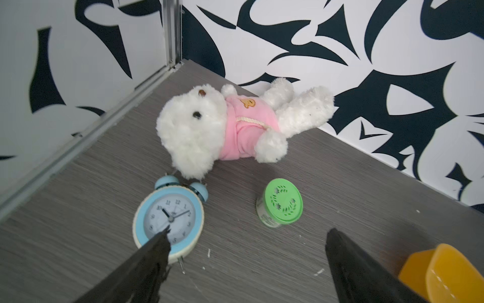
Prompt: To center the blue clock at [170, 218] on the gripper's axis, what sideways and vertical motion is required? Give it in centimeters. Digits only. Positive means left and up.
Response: (9.1, -7.5)

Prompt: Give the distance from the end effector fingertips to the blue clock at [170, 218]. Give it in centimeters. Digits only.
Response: 14.4

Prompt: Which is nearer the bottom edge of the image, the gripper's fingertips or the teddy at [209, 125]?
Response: the gripper's fingertips

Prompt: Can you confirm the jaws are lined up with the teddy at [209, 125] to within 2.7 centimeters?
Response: no

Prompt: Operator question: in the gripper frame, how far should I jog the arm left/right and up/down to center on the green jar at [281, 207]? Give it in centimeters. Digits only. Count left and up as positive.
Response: (-5.8, -11.5)

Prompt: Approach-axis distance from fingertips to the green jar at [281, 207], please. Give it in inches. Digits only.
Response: 5.4

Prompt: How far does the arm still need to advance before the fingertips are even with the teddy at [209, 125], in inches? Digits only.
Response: 6.9

